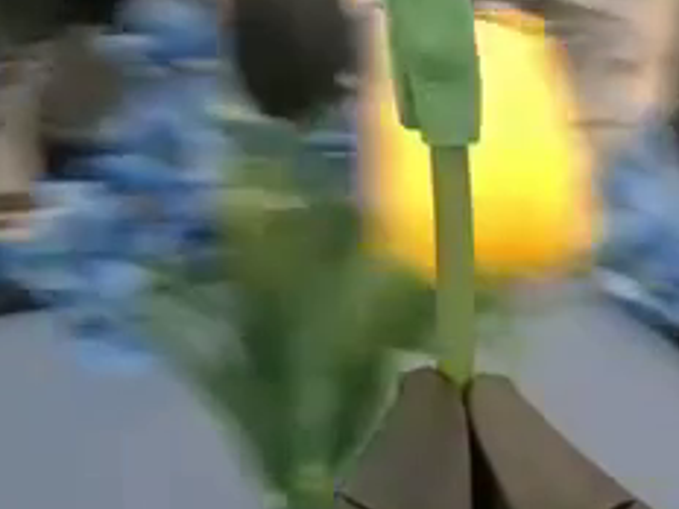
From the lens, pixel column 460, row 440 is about 0.085 m away.
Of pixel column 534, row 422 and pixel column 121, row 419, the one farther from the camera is pixel column 121, row 419.
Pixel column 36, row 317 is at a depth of 0.705 m.
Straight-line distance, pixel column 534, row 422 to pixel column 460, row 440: 0.009 m.
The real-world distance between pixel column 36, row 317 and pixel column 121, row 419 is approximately 0.153 m.
